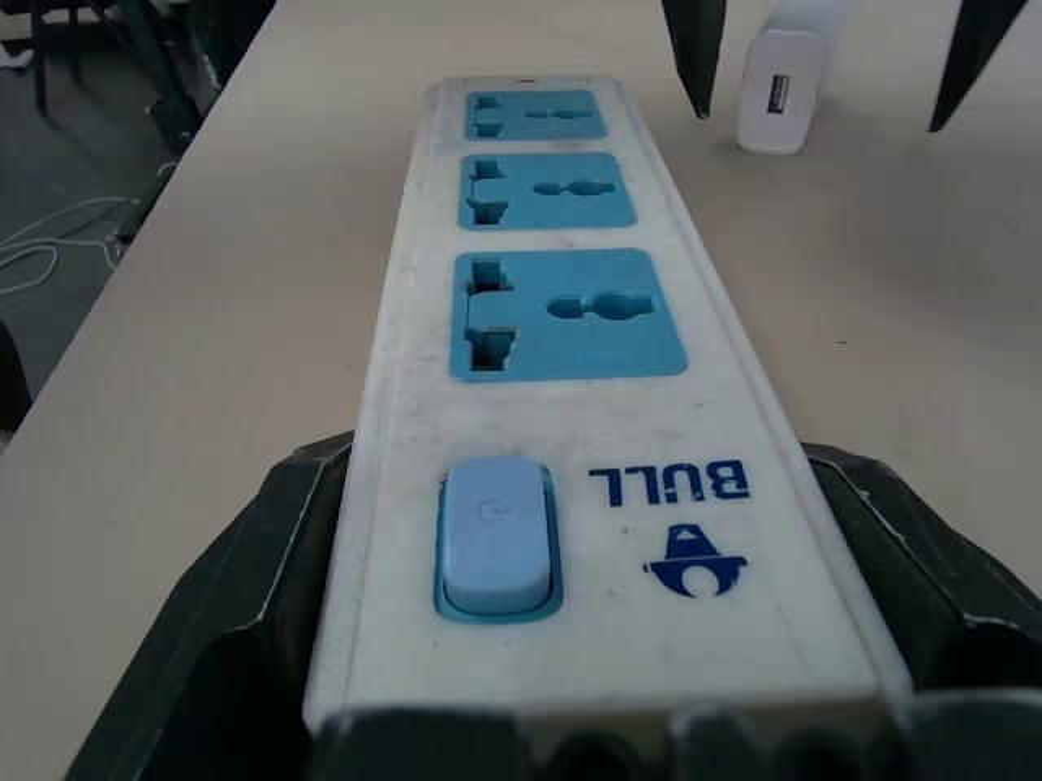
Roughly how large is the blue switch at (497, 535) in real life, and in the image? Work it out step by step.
Actual span ≈ 1.6 cm
Opposite edges: (497, 458), (497, 615)
Apparent span = 615 - 458 = 157 px
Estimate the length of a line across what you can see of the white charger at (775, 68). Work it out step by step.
Actual span ≈ 2.4 cm
Opposite edges: (747, 60), (824, 83)
Apparent span = √((824 - 747)² + (83 - 60)²) = 80 px
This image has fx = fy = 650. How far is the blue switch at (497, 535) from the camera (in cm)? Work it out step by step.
Depth = focal length · actual span / apparent span = 650 · 1.6 / 157 = 6.6 cm
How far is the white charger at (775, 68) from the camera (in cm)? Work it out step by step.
Depth = focal length · actual span / apparent span = 650 · 2.4 / 80 = 19.5 cm
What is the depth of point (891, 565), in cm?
6.6
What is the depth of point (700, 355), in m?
0.086
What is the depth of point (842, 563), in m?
0.064
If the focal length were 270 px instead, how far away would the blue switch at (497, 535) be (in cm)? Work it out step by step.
Depth = focal length · actual span / apparent span = 270 · 1.6 / 157 = 2.8 cm
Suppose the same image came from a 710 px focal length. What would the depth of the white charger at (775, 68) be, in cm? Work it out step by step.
Depth = focal length · actual span / apparent span = 710 · 2.4 / 80 = 21.3 cm
